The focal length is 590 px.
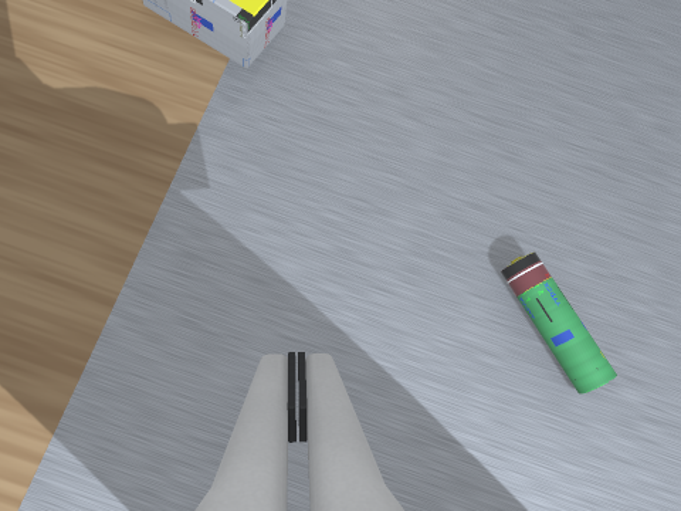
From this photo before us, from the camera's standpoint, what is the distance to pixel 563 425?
0.273 metres

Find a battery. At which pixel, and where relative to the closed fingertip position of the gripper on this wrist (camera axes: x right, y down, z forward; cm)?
[558,324], offset (10.8, 0.4, 13.0)

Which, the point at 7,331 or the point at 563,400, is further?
the point at 563,400

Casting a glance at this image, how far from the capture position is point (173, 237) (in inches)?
10.75

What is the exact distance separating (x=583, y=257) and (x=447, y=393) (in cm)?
10.2

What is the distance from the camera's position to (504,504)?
0.843 feet

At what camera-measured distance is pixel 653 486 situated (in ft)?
0.887

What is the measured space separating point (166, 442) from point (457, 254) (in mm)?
160

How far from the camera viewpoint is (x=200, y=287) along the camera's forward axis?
0.267 meters

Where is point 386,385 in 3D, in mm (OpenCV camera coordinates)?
(20, 58, 266)

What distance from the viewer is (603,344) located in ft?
0.951

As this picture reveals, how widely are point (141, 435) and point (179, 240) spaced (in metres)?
0.088

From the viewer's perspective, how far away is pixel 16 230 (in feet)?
0.860

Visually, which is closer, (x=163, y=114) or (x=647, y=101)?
(x=163, y=114)

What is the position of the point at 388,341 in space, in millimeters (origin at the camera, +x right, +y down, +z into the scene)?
(22, 39, 273)

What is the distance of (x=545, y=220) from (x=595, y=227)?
0.087 ft

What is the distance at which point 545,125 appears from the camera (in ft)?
1.078
